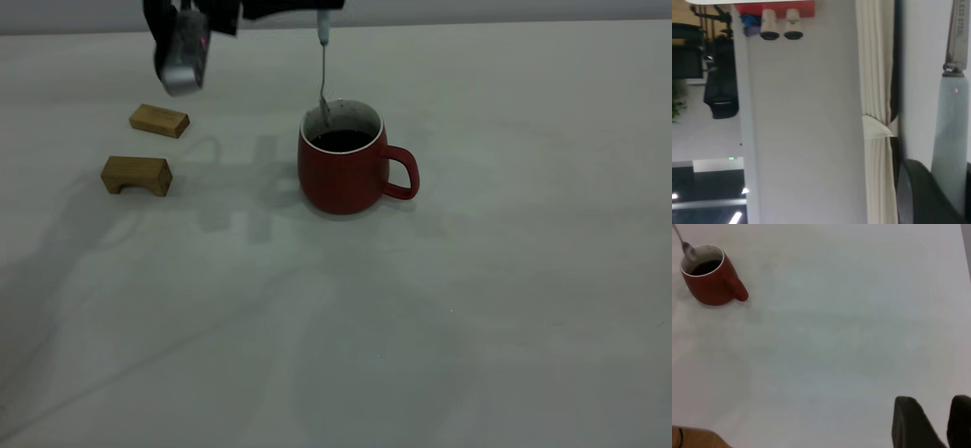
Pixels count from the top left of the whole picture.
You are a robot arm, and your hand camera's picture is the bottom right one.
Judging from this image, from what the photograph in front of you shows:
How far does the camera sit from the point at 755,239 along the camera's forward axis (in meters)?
0.669

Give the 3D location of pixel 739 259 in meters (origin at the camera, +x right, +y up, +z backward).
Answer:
(-0.177, 0.177, -0.638)

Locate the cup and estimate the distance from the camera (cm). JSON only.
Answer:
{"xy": [712, 280], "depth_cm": 51.4}

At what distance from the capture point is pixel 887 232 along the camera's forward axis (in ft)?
2.212

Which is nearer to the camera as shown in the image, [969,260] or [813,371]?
[813,371]

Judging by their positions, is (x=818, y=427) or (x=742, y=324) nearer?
(x=818, y=427)

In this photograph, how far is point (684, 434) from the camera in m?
0.450

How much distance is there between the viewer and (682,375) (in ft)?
1.663

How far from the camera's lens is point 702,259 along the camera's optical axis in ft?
1.811

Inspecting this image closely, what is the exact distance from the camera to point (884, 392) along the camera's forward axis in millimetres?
486

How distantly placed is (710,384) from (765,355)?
0.106 m

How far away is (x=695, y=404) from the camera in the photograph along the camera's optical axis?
48.1cm

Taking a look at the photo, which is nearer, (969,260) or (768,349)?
(768,349)

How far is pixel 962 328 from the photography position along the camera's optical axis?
545 mm

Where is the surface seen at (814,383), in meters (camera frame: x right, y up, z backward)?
(-0.008, -0.080, -0.496)

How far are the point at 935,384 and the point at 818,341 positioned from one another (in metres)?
0.217

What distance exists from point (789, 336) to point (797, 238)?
0.866 ft

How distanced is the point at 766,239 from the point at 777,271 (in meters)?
0.106
